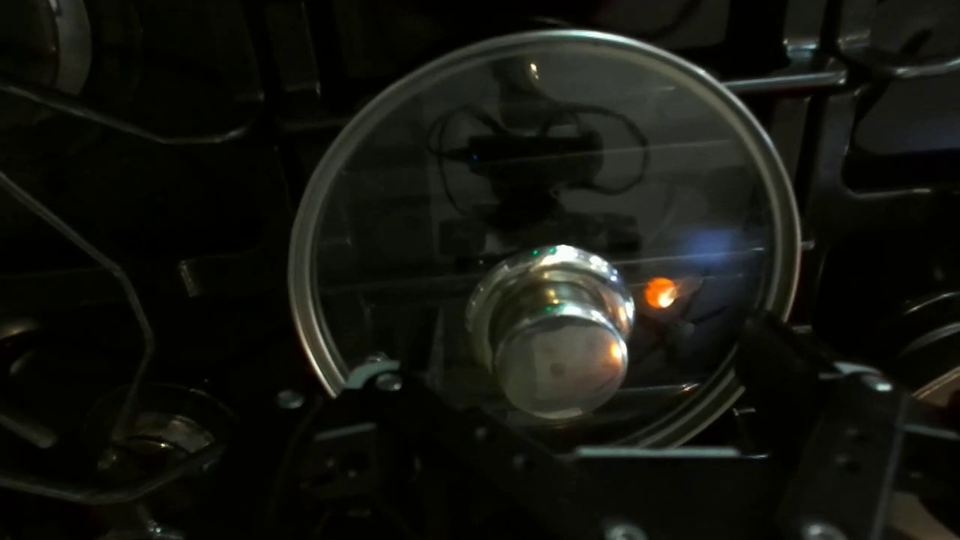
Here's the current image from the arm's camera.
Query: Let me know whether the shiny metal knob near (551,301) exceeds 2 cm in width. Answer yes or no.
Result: yes
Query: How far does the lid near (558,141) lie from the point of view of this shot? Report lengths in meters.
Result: The depth is 0.204 m.
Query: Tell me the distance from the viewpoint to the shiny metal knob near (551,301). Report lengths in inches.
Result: 6.9 in.
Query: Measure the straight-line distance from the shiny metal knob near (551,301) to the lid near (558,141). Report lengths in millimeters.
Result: Roughly 65 mm.
